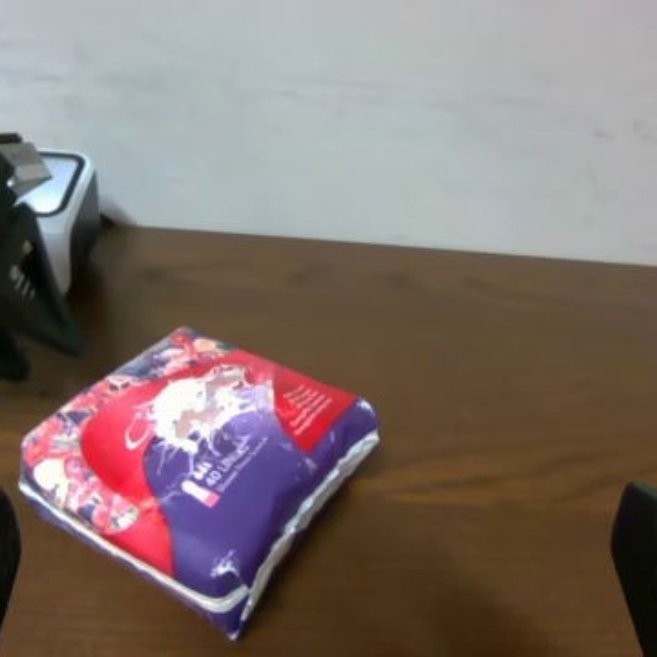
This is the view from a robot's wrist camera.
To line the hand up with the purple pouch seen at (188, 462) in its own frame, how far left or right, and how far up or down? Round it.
Left 5 centimetres, down 9 centimetres
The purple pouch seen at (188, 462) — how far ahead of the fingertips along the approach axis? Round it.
About 13 centimetres
